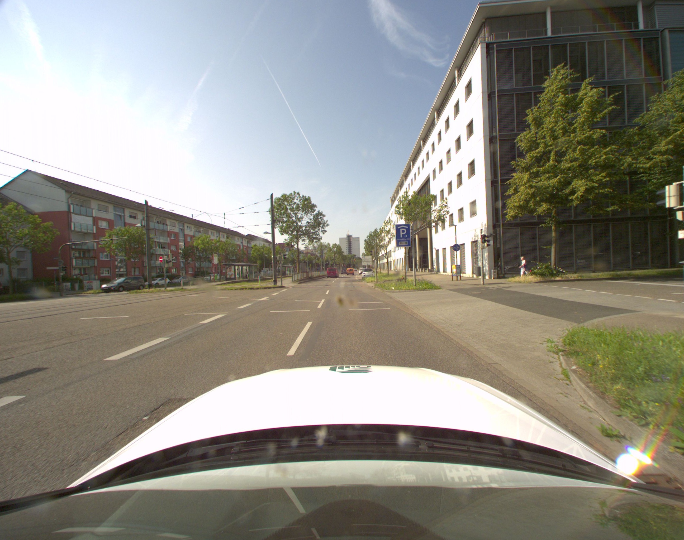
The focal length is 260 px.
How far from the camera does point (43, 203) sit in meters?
37.6

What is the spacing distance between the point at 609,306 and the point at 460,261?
18270mm

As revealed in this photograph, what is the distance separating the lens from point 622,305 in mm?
7909

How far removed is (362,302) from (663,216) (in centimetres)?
2495

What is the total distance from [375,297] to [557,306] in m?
7.86

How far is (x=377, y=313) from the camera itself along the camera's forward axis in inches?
345

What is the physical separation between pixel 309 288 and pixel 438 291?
34.1ft

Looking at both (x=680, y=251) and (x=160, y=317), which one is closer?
(x=160, y=317)

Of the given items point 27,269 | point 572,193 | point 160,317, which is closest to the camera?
point 160,317

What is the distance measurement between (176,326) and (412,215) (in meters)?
19.9

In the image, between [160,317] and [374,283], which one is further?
[374,283]

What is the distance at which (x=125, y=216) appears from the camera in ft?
155

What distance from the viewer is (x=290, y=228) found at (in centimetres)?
3745

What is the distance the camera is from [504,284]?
15.8 metres

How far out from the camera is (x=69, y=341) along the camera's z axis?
585 centimetres

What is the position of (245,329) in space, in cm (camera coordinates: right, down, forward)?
(-266, 158, 669)

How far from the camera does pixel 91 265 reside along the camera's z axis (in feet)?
134

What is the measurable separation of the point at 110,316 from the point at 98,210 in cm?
4791

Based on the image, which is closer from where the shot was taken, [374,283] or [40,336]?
[40,336]

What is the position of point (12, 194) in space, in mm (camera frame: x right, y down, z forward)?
(-49563, -10738, 37898)

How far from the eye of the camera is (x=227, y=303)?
12389mm

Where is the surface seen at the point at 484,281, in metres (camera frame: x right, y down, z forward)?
(9.85, 0.90, 18.25)

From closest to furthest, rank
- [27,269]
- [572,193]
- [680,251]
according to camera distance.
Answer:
[572,193]
[680,251]
[27,269]
